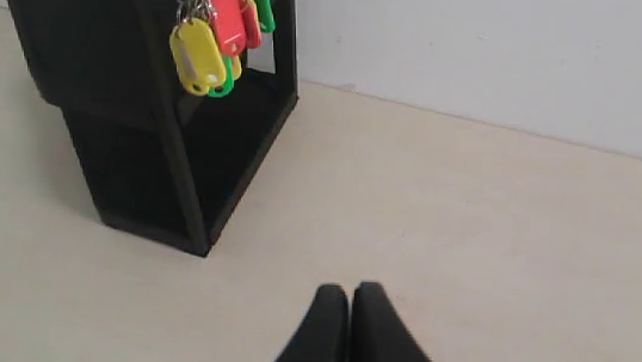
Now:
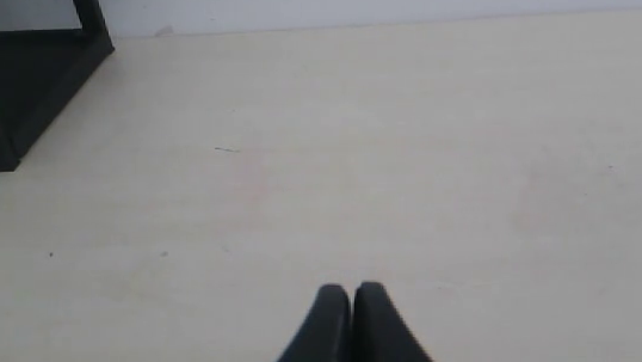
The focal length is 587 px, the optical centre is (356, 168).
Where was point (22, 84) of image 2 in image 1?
[219, 143]
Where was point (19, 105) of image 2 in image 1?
[217, 179]
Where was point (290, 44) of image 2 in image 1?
[468, 142]
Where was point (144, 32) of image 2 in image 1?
[329, 81]
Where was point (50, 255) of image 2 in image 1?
out of view
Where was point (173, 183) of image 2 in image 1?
hidden
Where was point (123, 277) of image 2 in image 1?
out of view
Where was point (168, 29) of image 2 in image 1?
[352, 85]
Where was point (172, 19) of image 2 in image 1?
[359, 79]
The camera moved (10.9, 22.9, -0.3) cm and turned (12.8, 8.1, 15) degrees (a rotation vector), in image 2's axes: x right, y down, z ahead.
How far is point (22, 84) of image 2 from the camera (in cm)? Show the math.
Same point in image 1: (219, 143)
Lens distortion: small
Without the rotation = (219, 143) rotated by (-12.8, -8.1, -15) degrees = (140, 327)
Shift in y = 327 - 84 = 243 px
Pixels from centre = 327 - 168 = 159 px
Depth = (focal length × move down - pixels from centre × move ahead) / shift = (587 × 22.9 - 159 × (-0.3)) / 243 = (13442.3 - (-47.7)) / 243 = 13490 / 243 = 55.5 cm
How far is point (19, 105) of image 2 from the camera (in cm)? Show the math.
Same point in image 1: (217, 179)
Lens distortion: small
Without the rotation = (217, 179) rotated by (-12.8, -8.1, -15) degrees = (146, 366)
Shift in y = 366 - 105 = 261 px
Pixels from centre = 366 - 168 = 198 px
Depth = (focal length × move down - pixels from centre × move ahead) / shift = (587 × 22.9 - 198 × (-0.3)) / 261 = (13442.3 - (-59.4)) / 261 = 13501.7 / 261 = 51.7 cm
